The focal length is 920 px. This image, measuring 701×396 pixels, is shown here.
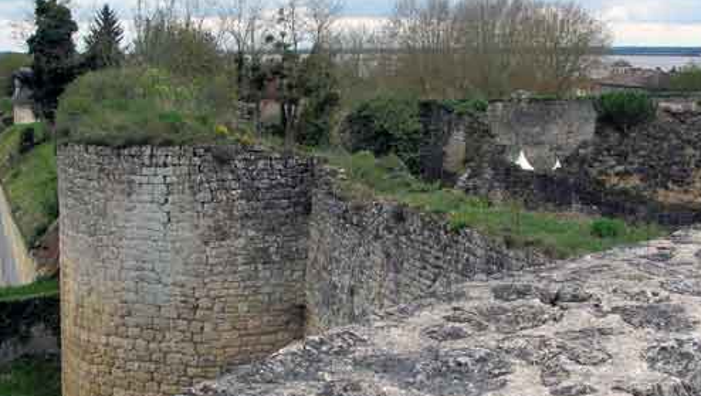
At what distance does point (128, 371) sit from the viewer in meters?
9.72

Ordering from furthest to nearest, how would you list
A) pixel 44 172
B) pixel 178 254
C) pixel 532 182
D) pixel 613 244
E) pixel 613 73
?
pixel 613 73, pixel 44 172, pixel 532 182, pixel 178 254, pixel 613 244

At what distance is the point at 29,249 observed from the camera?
62.1 feet

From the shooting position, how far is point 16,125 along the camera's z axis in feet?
133

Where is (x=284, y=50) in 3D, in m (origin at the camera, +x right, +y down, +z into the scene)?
(-1.03, -2.31, 14.45)

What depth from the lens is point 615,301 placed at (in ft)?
12.8

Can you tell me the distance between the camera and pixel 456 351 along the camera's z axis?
3385 millimetres

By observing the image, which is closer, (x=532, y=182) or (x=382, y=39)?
(x=532, y=182)

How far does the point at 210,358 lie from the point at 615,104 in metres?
9.24

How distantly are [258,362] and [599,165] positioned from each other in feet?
41.6

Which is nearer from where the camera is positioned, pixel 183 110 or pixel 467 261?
pixel 467 261

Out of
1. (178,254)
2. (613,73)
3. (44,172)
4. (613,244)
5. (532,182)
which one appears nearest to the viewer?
(613,244)

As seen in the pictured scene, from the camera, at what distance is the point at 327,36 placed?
1814cm

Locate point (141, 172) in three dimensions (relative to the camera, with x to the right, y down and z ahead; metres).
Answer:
(-2.10, -0.26, 9.20)

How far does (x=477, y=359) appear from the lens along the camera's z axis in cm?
331

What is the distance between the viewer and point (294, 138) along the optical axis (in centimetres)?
1189

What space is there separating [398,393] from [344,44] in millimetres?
23851

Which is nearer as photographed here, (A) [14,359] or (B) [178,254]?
(B) [178,254]

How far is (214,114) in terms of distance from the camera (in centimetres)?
1005

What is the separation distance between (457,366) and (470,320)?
502 mm

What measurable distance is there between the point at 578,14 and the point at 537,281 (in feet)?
85.8

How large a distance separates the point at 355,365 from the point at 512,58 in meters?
24.0

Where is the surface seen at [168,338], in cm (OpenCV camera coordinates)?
(-189, 145, 949)
